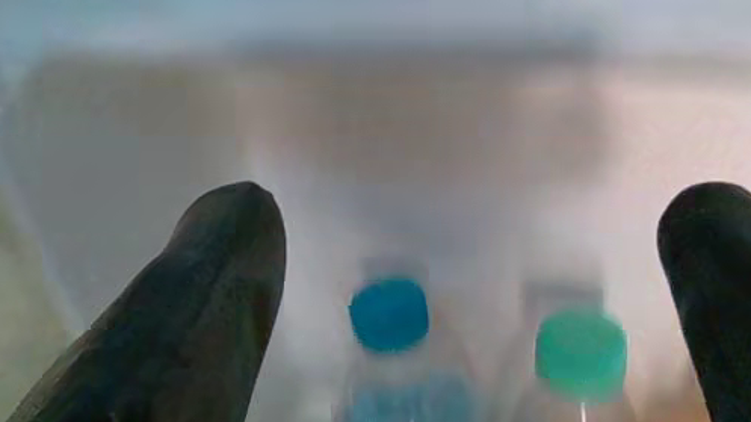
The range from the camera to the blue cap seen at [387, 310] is 21.3 centimetres.
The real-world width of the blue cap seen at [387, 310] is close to 2.7 centimetres.
